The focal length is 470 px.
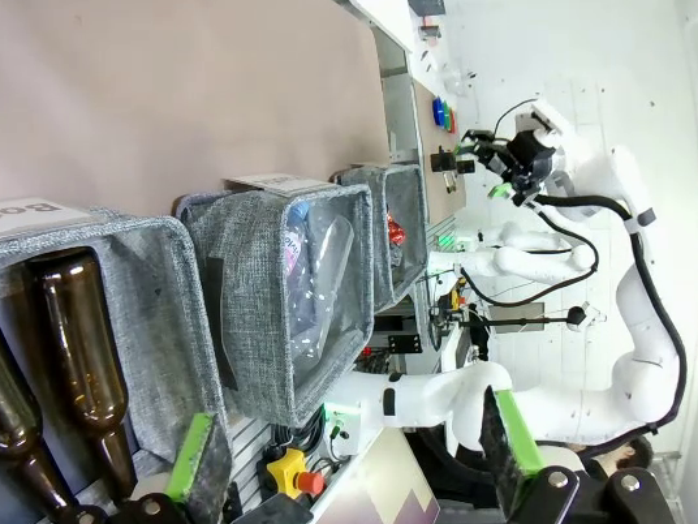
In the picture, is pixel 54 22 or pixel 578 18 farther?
pixel 578 18

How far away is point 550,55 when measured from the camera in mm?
3022

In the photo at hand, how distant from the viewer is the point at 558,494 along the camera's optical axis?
3.29 inches

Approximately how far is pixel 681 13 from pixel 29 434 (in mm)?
3999

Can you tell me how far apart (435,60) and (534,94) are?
1.33 m

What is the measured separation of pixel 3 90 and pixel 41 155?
58 millimetres

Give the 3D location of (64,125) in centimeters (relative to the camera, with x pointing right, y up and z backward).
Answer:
(-21.5, 10.6, -30.4)

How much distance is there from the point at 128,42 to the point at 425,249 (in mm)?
771

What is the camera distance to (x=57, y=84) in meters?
0.30

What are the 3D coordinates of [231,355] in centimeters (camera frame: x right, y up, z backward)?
(-10.7, -8.4, -41.3)

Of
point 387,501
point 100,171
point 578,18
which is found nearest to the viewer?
point 100,171

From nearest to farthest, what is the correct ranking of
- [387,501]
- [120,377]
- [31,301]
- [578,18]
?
[31,301] < [120,377] < [387,501] < [578,18]

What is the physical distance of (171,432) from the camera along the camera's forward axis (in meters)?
0.37

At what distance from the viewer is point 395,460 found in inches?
46.08

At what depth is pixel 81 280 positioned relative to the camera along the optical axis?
26.5cm

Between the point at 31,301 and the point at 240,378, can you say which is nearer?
the point at 31,301

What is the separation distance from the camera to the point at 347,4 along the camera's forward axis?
1003 mm

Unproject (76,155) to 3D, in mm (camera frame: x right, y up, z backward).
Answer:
(-208, 84, -316)

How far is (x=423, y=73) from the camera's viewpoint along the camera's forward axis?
1963mm

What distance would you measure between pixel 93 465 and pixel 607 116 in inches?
142.77

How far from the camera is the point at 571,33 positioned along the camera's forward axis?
2907 millimetres

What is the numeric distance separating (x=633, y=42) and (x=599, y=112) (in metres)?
0.62

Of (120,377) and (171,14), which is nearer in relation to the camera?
(120,377)
